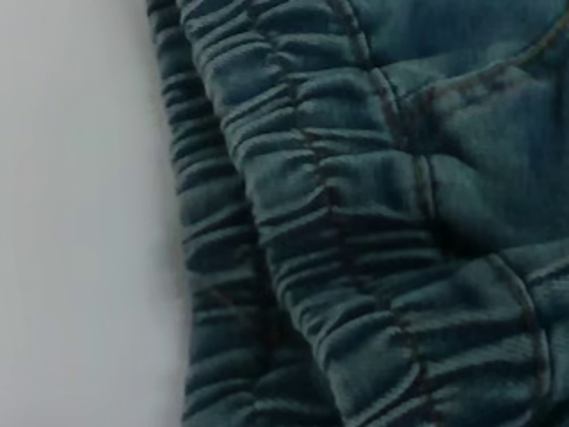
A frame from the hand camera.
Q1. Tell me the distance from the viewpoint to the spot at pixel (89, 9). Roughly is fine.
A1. About 29 cm

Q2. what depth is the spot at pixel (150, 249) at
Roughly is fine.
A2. About 26 cm

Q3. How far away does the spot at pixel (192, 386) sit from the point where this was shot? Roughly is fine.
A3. About 25 cm

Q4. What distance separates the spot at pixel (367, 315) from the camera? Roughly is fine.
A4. About 23 cm

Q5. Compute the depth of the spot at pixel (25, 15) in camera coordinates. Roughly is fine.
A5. About 29 cm

